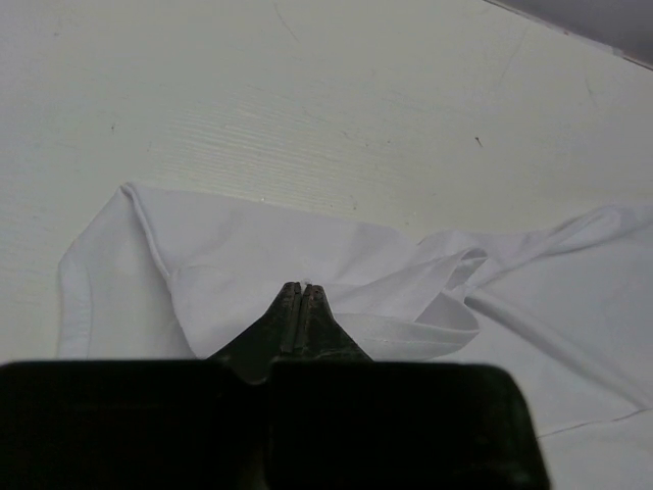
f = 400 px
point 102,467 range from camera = 3.0 centimeters.
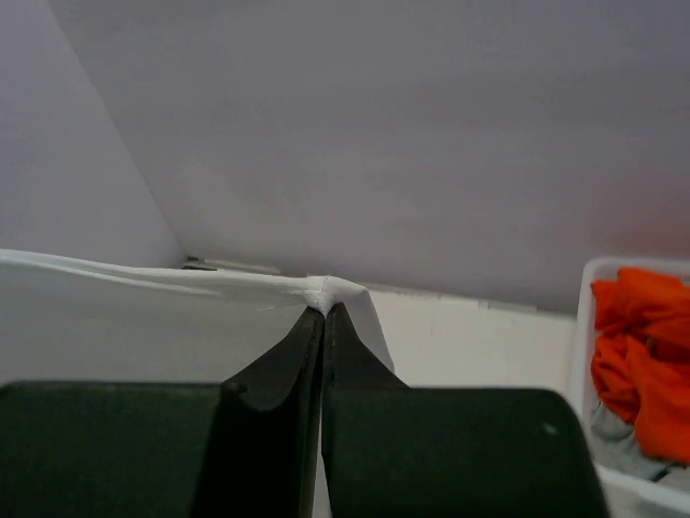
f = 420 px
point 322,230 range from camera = 83.4 centimeters.
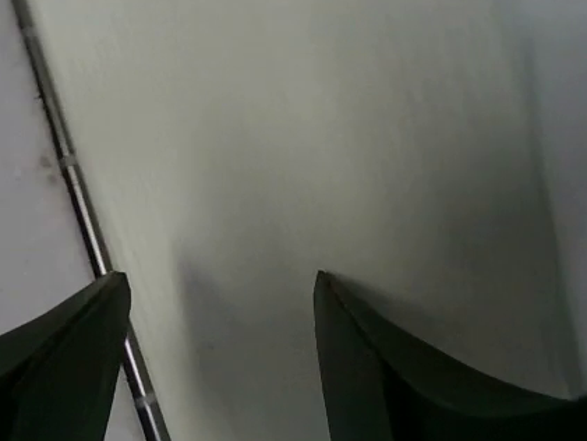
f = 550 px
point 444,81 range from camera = 12.5 centimeters.
